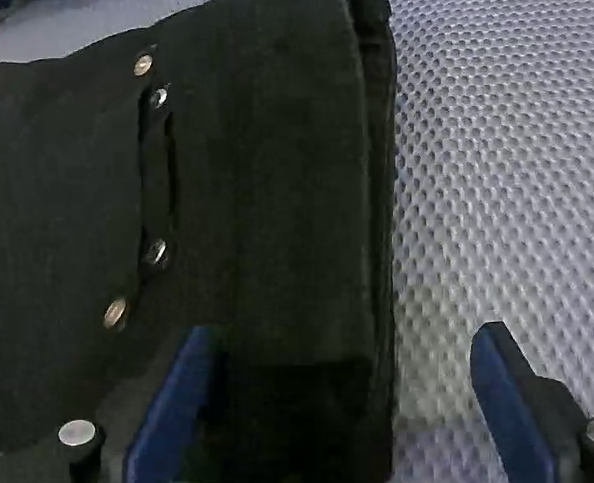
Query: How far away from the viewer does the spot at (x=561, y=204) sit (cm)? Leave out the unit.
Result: 16.5
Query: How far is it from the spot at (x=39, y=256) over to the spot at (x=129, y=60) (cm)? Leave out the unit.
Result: 9.8
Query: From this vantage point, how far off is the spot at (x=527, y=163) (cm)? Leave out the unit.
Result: 17.6
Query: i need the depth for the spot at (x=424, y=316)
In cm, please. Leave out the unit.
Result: 16.8
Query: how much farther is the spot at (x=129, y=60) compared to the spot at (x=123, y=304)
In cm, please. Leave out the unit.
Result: 4.5
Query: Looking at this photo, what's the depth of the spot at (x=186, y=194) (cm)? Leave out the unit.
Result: 17.9
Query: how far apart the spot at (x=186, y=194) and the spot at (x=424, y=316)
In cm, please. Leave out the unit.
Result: 9.2
